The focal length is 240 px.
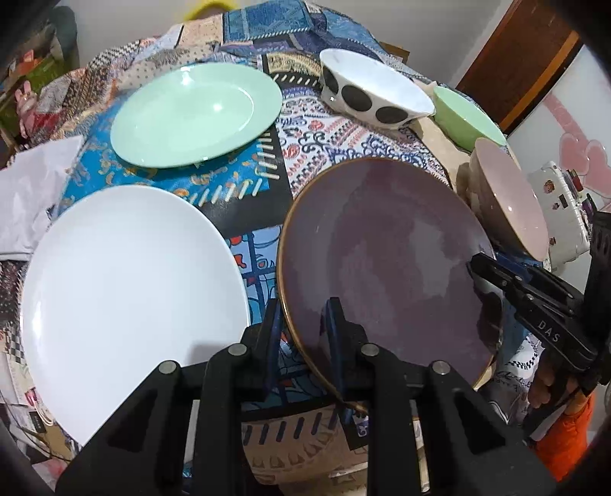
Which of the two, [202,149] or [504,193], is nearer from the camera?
[202,149]

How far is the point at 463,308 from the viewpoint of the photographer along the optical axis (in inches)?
5.89

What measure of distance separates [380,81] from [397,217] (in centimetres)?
21.4

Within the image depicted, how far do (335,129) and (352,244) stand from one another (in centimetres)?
11.1

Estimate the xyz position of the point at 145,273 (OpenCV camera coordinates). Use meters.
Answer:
(-0.101, 0.017, 0.122)

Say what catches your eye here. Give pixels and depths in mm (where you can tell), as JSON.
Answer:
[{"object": "white plate", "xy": [125, 294], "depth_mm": 114}, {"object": "dark purple plate", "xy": [385, 260], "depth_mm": 153}, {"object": "wooden door", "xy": [523, 60]}, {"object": "white appliance", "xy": [565, 214]}, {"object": "mint green plate", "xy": [195, 115], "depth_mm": 189}]

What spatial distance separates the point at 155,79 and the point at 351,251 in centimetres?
29.6

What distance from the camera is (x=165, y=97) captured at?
19.0 cm

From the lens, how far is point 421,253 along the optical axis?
16.3 cm

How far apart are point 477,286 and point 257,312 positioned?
6.98 inches

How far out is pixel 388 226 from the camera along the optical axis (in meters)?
0.163

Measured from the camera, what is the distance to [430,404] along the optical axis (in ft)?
0.183

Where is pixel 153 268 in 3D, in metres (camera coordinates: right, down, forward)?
(-0.096, 0.014, 0.125)

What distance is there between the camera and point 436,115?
26.5 cm

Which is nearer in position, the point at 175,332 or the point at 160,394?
the point at 160,394

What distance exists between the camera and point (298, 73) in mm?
228

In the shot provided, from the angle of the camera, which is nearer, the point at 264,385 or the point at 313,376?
the point at 264,385

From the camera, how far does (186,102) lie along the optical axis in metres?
0.194
